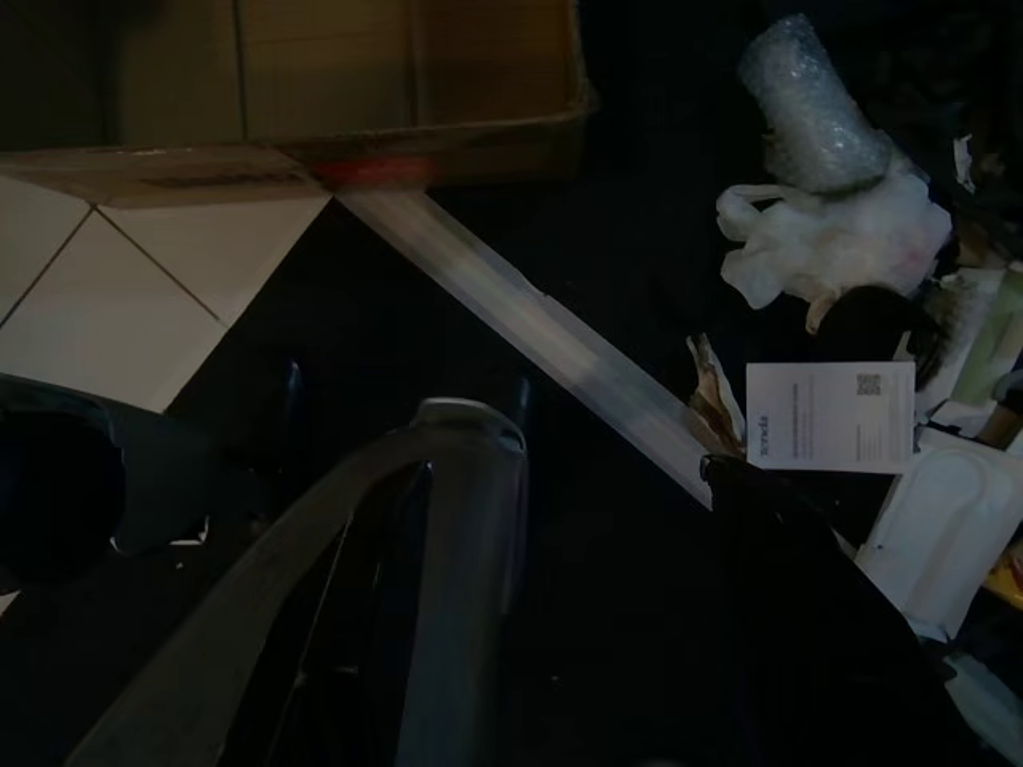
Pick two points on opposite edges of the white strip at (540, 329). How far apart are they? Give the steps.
Real size ≈ 5.9 cm
Opposite edges: (522, 352), (561, 305)
Apparent size = √((561 - 522)² + (352 - 305)²) = 61 px
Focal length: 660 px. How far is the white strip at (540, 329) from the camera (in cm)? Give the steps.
Depth = focal length · real size / apparent size = 660 · 5.9 / 61 = 63.8 cm
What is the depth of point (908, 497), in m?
0.63
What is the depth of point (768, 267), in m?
0.59
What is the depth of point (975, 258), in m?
0.58
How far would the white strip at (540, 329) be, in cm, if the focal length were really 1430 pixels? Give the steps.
Depth = focal length · real size / apparent size = 1430 · 5.9 / 61 = 138.3 cm
